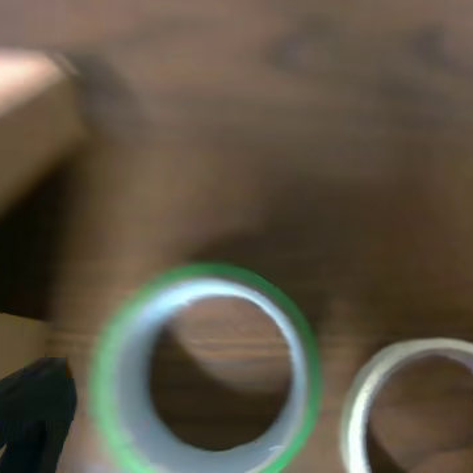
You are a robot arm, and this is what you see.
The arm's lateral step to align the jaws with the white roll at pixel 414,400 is 7.0 cm to the right.
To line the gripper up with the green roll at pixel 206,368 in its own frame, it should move 3.3 cm to the left and 7.7 cm down.
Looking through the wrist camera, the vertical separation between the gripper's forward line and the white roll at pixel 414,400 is 9.0 cm down.
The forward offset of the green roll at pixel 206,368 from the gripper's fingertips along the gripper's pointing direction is 9.3 cm.
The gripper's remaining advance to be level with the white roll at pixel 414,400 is 8.6 cm.
